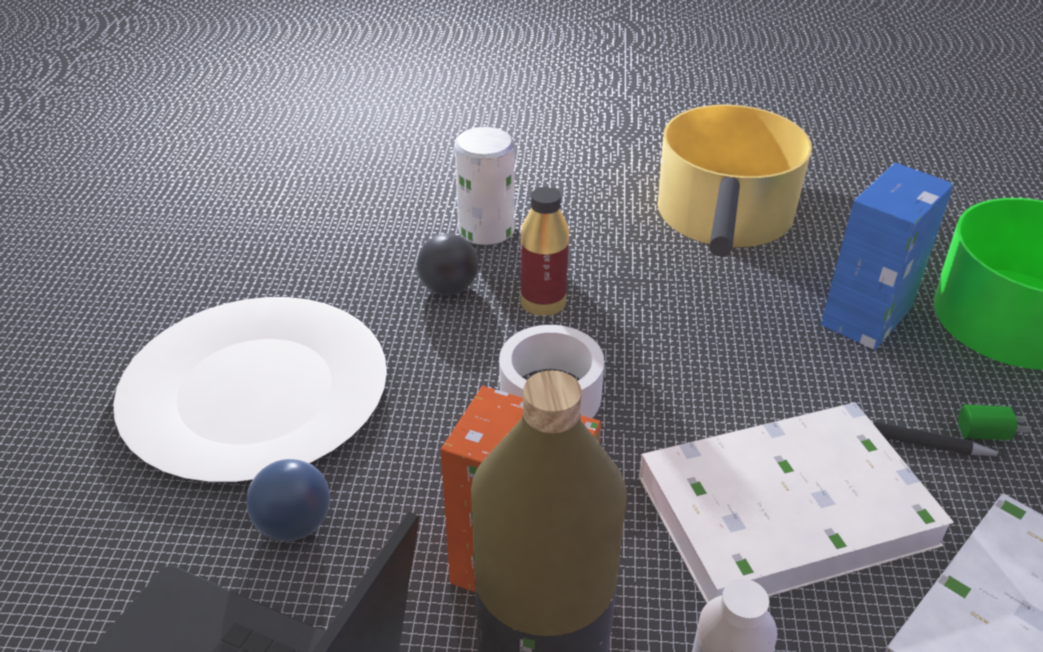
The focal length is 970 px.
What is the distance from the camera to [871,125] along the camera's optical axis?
53.38 inches

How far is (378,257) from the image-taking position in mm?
1112

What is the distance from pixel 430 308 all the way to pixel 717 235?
31.3cm

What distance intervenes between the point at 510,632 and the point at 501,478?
0.11m

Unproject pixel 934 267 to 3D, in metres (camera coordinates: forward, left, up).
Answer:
(1.103, -0.467, 0.066)

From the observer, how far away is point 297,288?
1.07 m

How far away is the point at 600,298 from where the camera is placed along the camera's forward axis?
3.467 feet

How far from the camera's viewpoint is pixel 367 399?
916 millimetres

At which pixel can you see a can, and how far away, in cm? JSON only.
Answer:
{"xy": [486, 185], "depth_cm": 107.3}

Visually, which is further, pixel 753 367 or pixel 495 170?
pixel 495 170

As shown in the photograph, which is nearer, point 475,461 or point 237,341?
point 475,461

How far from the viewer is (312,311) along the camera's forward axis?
1.01 meters

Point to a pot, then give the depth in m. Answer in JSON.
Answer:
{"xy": [737, 154], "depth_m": 1.233}

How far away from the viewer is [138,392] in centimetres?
92.4

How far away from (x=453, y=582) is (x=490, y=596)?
0.703 ft

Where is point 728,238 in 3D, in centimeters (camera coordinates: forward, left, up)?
(93.0, -19.7, 8.4)

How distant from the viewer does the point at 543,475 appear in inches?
20.02

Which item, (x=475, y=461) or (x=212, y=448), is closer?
(x=475, y=461)

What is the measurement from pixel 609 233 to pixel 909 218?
1.173 feet
